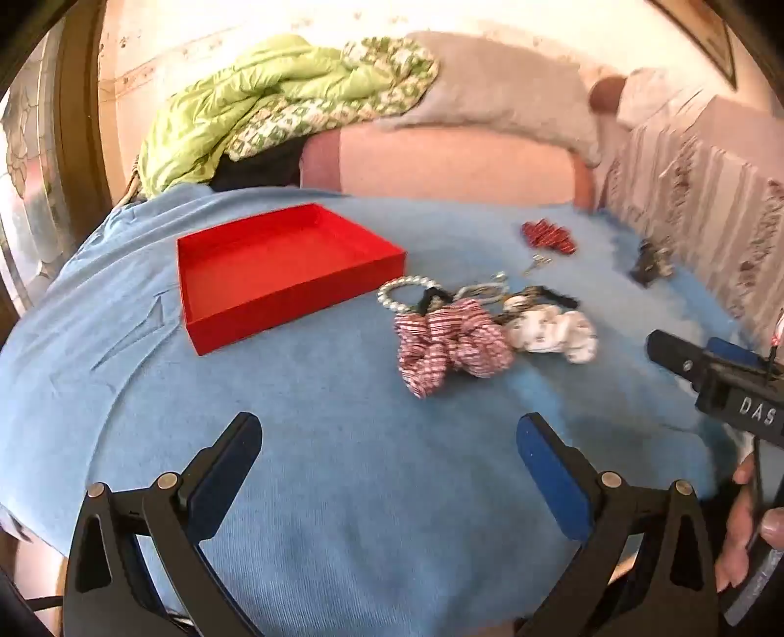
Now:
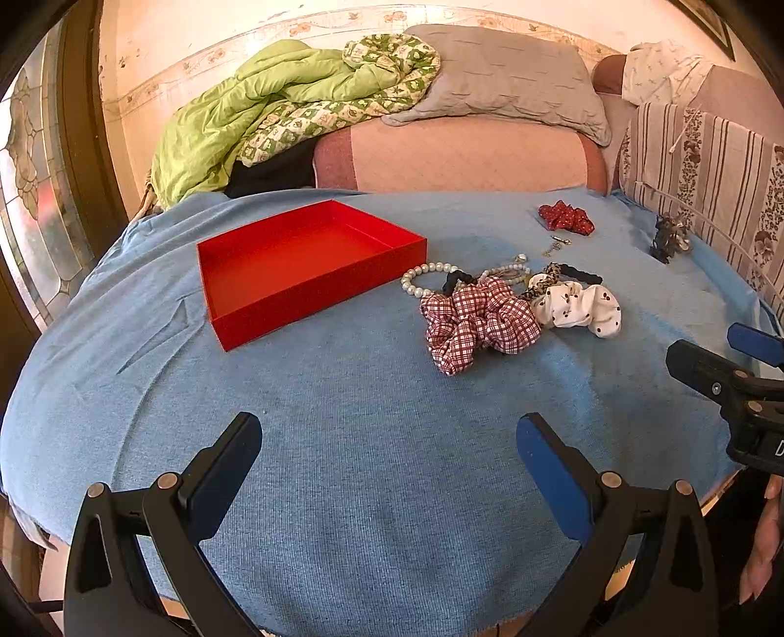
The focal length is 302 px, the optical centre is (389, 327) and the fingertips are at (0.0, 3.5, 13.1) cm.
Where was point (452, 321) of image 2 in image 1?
[424, 342]
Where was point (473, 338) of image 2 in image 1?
[444, 361]
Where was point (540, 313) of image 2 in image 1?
[514, 337]
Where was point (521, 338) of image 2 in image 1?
[492, 364]
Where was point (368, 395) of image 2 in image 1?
[339, 411]
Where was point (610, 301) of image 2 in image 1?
[584, 328]
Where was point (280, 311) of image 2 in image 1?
[256, 317]
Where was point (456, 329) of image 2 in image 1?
[428, 351]
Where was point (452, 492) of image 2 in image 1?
[417, 511]
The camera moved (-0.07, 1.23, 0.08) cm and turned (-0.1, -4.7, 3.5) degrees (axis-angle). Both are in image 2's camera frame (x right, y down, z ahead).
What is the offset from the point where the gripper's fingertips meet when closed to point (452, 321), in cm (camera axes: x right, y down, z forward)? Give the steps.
Same point in image 1: (424, 342)
Lens distortion: small
Without the rotation = (424, 342) rotated by (0.1, 4.7, -3.5) degrees = (450, 339)
Parallax in y = 339 − 321 = 18 px
Pixels from centre = 339 − 327 = 12 px
Depth = (focal length × move down − pixels from centre × move ahead) / parallax = (302 × 1.23 − 12 × 0.08) / 18 = (371.46 − 0.96) / 18 = 370.5 / 18 = 20.6 cm
Right of the camera = (x − centre x) × depth / focal length = (452 − 389) × 20.6 / 302 = 4.3 cm
Down from the camera = (y − centre y) × depth / focal length = (321 − 327) × 20.6 / 302 = -0.4 cm
Offset = (right, down, depth) − fingertips = (4.3, -0.4, 20.6) − (0.0, 3.5, 13.1) = (4.3, -3.9, 7.5) cm
If I closed now, would that point be between the fingertips? no
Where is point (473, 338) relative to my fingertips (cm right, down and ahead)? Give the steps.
Same point in image 1: (444, 361)
Lens distortion: small
Without the rotation = (444, 361) rotated by (0.1, 4.7, -3.5) degrees = (472, 357)
Parallax in y = 357 − 338 = 19 px
Pixels from centre = 357 − 327 = 30 px
Depth = (focal length × move down − pixels from centre × move ahead) / parallax = (302 × 1.23 − 30 × 0.08) / 19 = (371.46 − 2.4) / 19 = 369.06 / 19 = 19.4 cm
Right of the camera = (x − centre x) × depth / focal length = (473 − 389) × 19.4 / 302 = 5.4 cm
Down from the camera = (y − centre y) × depth / focal length = (338 − 327) × 19.4 / 302 = 0.7 cm
Offset = (right, down, depth) − fingertips = (5.4, 0.7, 19.4) − (0.0, 3.5, 13.1) = (5.4, -2.8, 6.3) cm
If I closed now, would that point be between the fingertips? no
